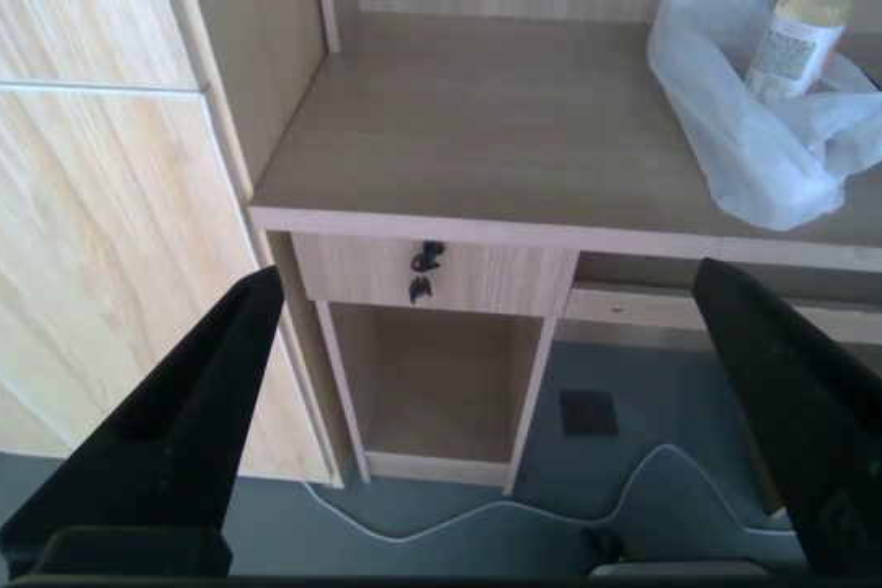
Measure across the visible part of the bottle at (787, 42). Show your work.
Physical size ≈ 5.9 cm
Edge pixels: (765, 32), (823, 58)
Size in the image = √((823 − 765)² + (58 − 32)²) = 64 px
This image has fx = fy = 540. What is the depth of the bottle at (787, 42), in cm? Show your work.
Distance = focal length × physical size ÷ size in the image = 540 × 5.9 ÷ 64 = 49.8 cm
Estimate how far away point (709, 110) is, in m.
0.514
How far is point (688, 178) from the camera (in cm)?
54.1
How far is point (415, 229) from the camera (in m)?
0.507
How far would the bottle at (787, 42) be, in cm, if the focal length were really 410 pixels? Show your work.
Distance = focal length × physical size ÷ size in the image = 410 × 5.9 ÷ 64 = 37.8 cm
